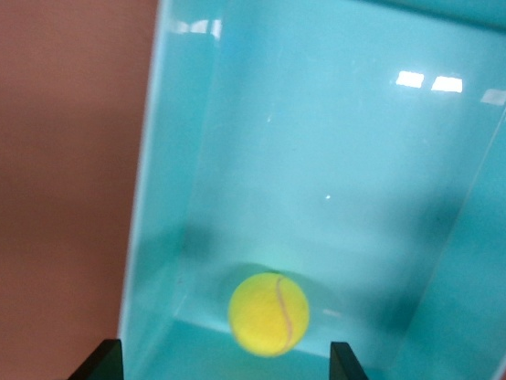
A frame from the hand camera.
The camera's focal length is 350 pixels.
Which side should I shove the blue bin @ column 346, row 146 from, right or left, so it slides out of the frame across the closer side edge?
left

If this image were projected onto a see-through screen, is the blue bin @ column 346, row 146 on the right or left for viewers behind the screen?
left

